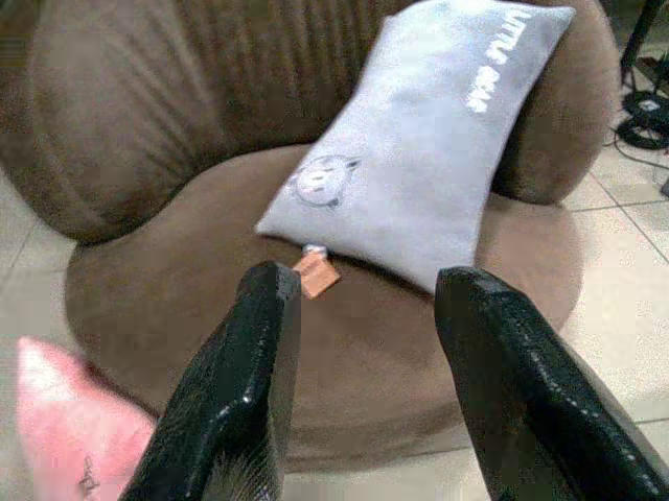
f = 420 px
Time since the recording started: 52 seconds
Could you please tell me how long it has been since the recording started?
It has been 52 seconds since the recording started.
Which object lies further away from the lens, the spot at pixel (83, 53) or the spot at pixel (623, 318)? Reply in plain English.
In terms of distance to the camera, between the spot at pixel (83, 53) and the spot at pixel (623, 318) the larger belongs to the spot at pixel (623, 318).
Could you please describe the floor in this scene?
The floor is covered in light-coloured tiles.
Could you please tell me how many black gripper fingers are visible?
Two gripper fingers.
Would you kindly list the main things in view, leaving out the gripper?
There is a brown padded seat, a grey pillow, a small orange item and a pink object at the lower left.
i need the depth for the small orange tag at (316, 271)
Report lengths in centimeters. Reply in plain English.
Measured from the camera, the small orange tag at (316, 271) is 52.0 cm away.
